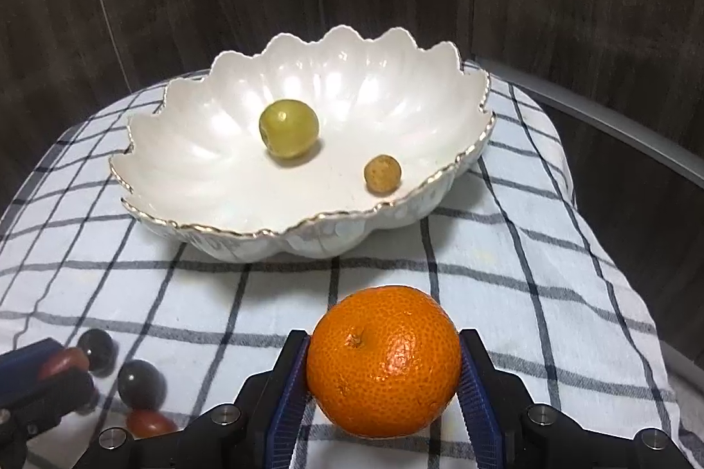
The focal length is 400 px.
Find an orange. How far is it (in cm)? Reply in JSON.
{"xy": [385, 356], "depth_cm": 9.7}
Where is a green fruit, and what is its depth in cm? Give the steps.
Position in the image: (288, 127)
Edge pixels: (263, 141), (316, 114)
Size in pixels = √((316 − 263)² + (141 − 114)²) = 59 px
Real size ≈ 4.6 cm
Depth = focal length × real size ÷ size in pixels = 400 × 4.6 ÷ 59 = 31.2 cm
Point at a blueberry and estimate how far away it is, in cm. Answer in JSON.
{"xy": [139, 383], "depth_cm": 16.7}
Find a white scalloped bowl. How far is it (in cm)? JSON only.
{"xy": [200, 176], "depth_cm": 30.1}
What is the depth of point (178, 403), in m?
0.179
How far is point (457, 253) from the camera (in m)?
0.242
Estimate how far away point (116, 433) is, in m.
0.063
